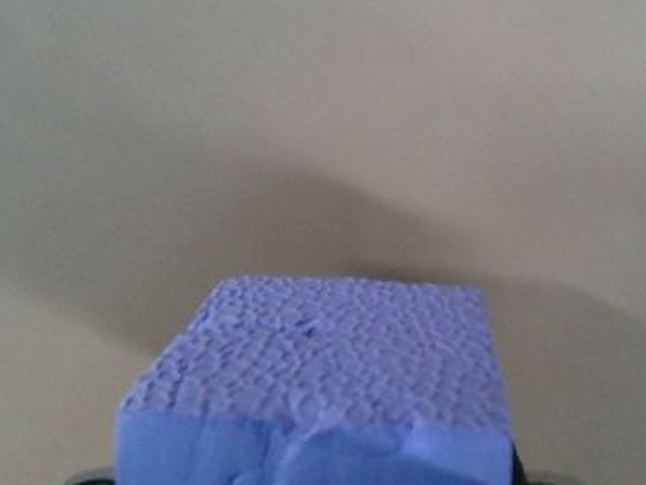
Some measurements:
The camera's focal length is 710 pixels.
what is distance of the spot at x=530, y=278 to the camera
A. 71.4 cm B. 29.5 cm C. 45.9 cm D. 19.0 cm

D.

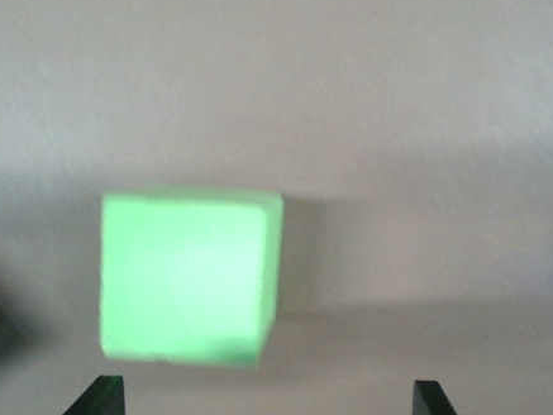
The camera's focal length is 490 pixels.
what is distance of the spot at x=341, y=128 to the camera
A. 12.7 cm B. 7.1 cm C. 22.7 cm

C.

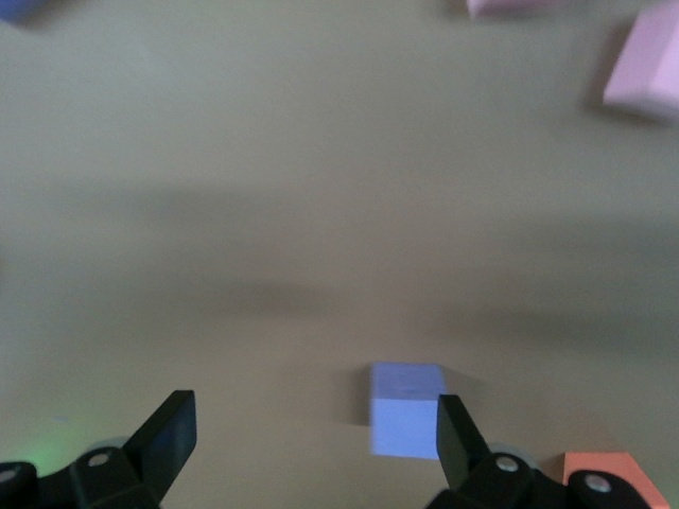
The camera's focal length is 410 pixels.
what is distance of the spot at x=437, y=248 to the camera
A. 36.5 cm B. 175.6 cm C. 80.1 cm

A.

